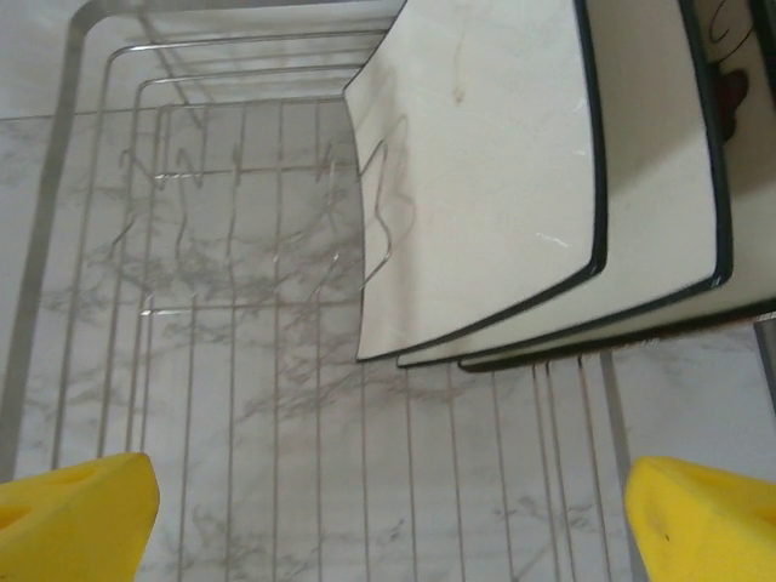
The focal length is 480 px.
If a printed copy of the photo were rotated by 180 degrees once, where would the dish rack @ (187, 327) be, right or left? right
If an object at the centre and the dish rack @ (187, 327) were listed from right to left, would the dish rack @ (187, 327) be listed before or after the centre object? after
